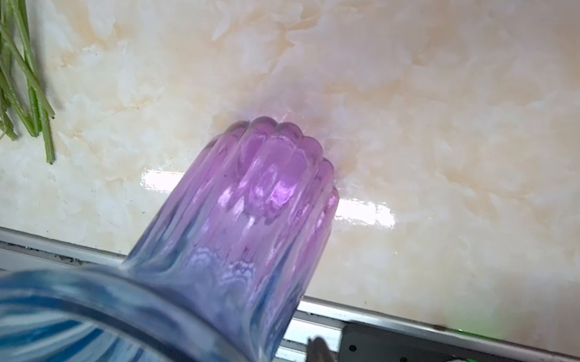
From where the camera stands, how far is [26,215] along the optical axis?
1.077ft

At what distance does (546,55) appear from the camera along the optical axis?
0.768 ft

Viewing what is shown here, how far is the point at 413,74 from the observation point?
0.813 feet

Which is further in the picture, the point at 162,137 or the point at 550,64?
the point at 162,137

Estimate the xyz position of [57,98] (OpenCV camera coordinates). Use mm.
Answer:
(-201, -67, 290)

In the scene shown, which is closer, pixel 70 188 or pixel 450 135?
pixel 450 135

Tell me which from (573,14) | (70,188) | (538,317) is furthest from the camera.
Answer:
(70,188)

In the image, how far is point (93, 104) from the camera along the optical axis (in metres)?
0.287

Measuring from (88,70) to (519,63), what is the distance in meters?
0.319

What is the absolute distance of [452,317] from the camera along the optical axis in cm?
29.4

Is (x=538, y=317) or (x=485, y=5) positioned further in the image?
(x=538, y=317)

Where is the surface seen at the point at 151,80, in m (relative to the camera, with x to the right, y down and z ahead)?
(-0.111, -0.076, 0.274)

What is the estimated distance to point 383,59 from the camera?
0.811 ft

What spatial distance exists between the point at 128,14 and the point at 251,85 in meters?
0.111

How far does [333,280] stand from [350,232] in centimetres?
4.2

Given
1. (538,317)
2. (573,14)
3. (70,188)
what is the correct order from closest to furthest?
(573,14)
(538,317)
(70,188)

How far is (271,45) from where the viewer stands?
0.255 metres

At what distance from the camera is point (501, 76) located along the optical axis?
9.50 inches

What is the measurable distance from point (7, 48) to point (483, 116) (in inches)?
14.84

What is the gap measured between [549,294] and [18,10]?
1.481 ft

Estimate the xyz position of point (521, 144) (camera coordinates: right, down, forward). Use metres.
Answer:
(0.156, -0.024, 0.252)

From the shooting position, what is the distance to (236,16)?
9.92 inches

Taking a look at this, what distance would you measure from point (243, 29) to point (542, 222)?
248 millimetres
